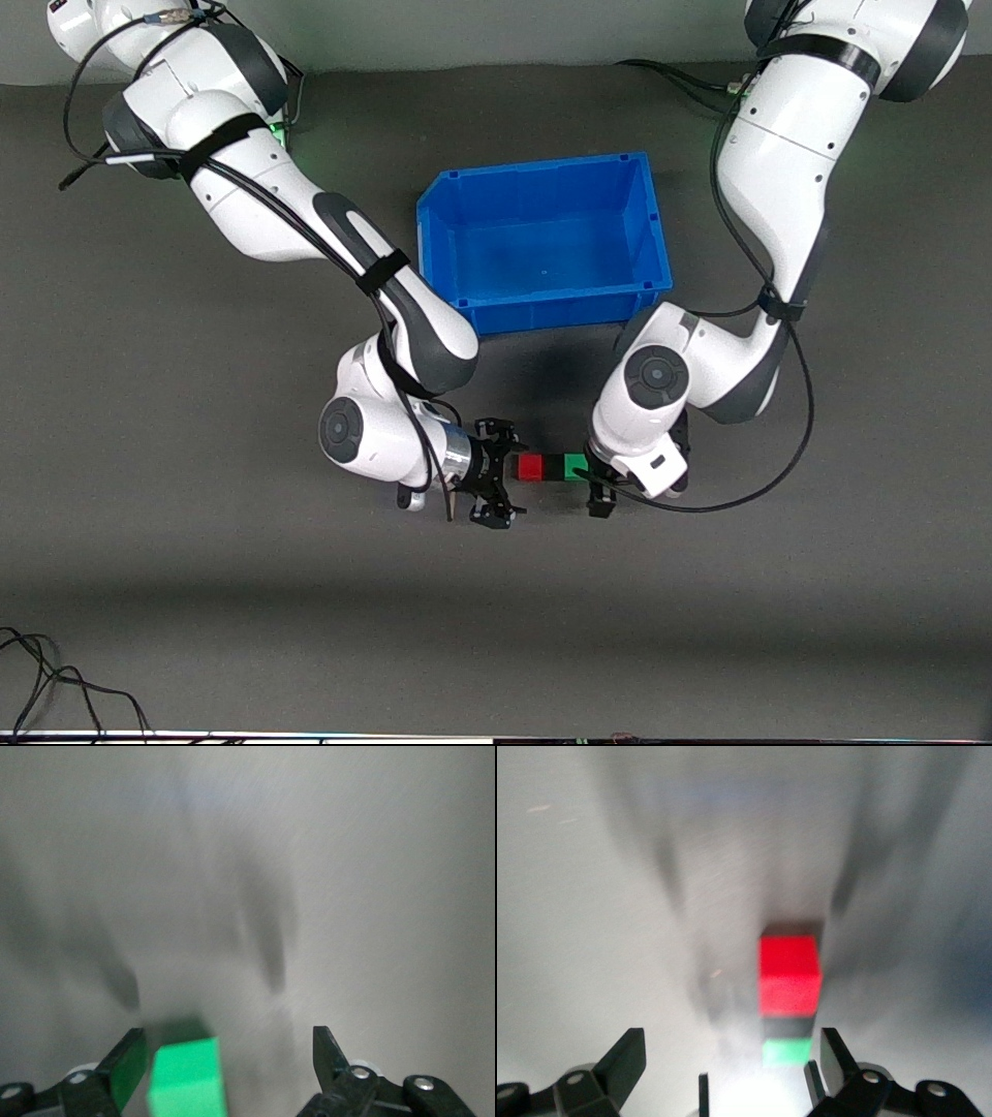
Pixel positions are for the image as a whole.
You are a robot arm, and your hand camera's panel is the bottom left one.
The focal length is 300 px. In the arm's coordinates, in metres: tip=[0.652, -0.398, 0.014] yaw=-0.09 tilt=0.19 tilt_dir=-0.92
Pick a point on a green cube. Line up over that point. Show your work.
Green cube: at (188, 1079)
Where the gripper would land: (228, 1028)
Gap right in the picture ≈ -0.023 m
Gap up in the picture ≈ -0.003 m
Picture right, in the arm's axes = (cos(yaw), sin(yaw)) = (cos(-0.09), sin(-0.09)) = (0.996, -0.090)
Picture up, in the arm's axes = (-sin(yaw), cos(yaw)) = (0.090, 0.996)
Move = gap right × picture right + gap up × picture up = -0.023 × (0.996, -0.090) + (-0.003) × (0.090, 0.996) = (-0.023, -0.001) m
Goal = tip + move = (0.652, -0.398) + (-0.023, -0.001) = (0.629, -0.399) m
Distance to move = √((-0.023)² + (-0.001)²) = 0.023 m
Lined up to begin with (within 0.02 m)? 0.023 ≥ 0.02, so no
